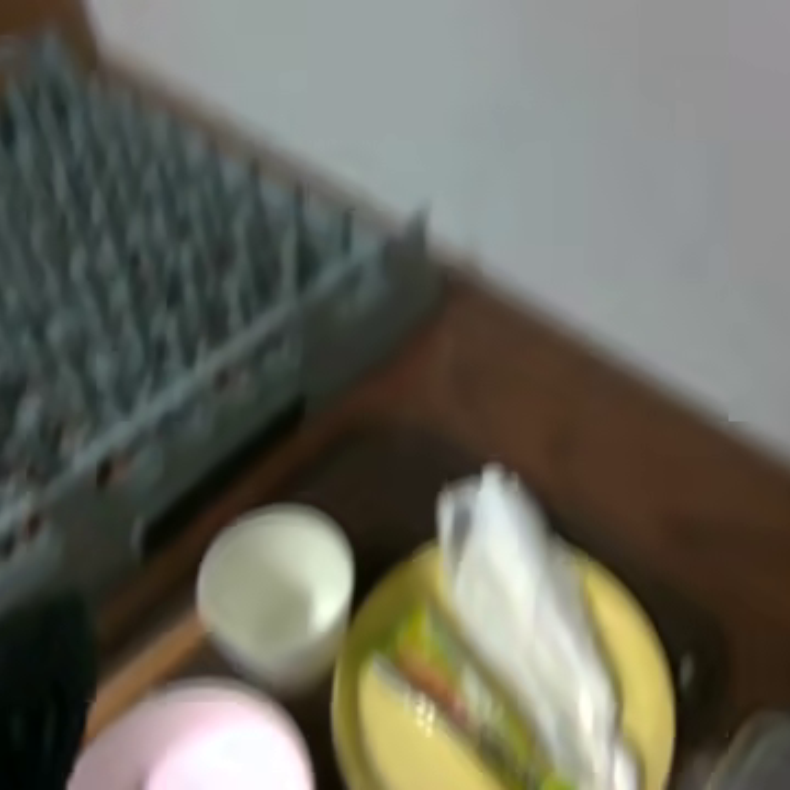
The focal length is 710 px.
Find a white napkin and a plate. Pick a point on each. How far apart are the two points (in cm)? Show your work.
White napkin: at (508, 571), depth ≈ 42.5 cm
Plate: at (396, 753), depth ≈ 38.5 cm
Gap in the image plane ≈ 11.0 cm
Depth gap = 42.5 − 38.5 = 4.0 cm
Distance = √(gap in the image plane² + depth gap²) = √(11.0² + 4.0²) = 11.7 cm
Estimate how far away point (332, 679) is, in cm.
41.0
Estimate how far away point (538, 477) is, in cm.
51.8
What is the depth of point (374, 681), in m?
0.410
